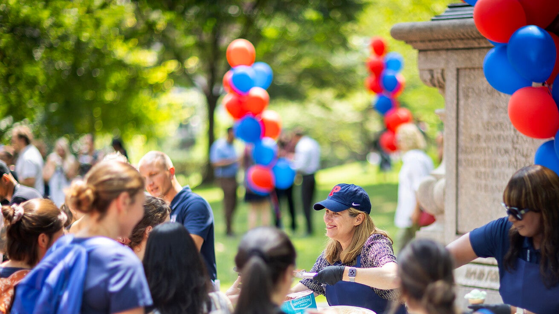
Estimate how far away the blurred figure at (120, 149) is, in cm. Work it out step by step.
Edge pixels: (117, 137), (126, 159)
Actual size ≈ 36.2 cm
Apparent size = √((126 − 117)² + (159 − 137)²) = 24 px
Focal length ≈ 740 px
Distance from the camera = focal length × actual size ÷ apparent size = 740 × 36.2 ÷ 24 = 1116.2 cm
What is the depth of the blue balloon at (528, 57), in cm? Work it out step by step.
Edge pixels: (532, 25), (532, 81)
Actual size ≈ 33.8 cm
Apparent size = 81 − 25 = 56 px
Distance from the camera = focal length × actual size ÷ apparent size = 740 × 33.8 ÷ 56 = 446.6 cm
